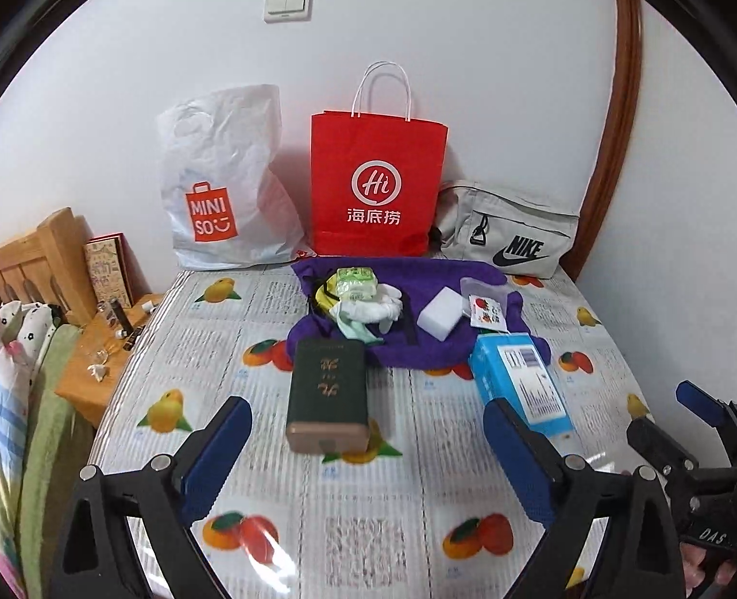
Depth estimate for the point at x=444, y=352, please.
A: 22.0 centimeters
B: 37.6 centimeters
B
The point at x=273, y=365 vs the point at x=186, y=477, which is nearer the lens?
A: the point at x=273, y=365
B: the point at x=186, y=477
B
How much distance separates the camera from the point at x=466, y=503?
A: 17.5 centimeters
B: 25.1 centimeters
B
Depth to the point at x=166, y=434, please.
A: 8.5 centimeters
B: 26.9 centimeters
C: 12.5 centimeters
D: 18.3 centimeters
B
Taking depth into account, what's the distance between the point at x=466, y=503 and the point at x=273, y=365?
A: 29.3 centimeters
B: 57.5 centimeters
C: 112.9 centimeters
A
